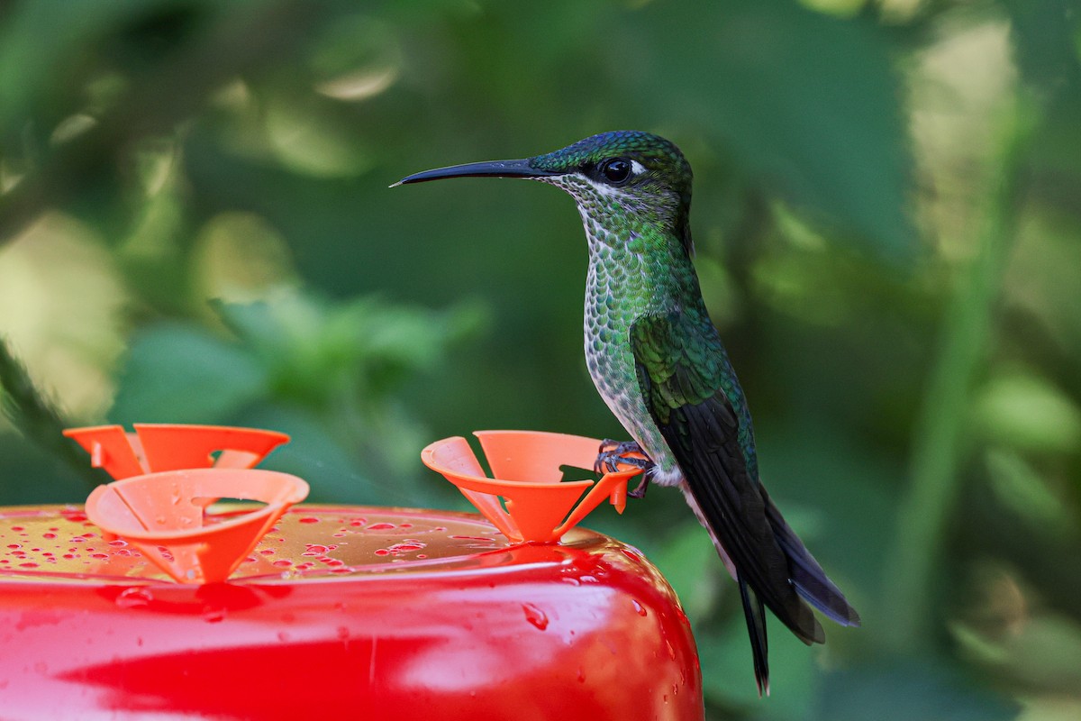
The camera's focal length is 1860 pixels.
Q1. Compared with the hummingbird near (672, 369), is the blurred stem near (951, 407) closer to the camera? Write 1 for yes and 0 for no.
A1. 0

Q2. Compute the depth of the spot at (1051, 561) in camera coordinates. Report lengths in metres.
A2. 0.690m

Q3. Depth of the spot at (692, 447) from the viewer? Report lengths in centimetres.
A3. 34.3cm

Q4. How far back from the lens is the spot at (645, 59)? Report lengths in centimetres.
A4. 57.1cm

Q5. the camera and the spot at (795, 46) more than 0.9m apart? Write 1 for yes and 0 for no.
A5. 0

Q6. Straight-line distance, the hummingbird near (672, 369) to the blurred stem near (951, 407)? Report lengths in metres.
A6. 0.276m

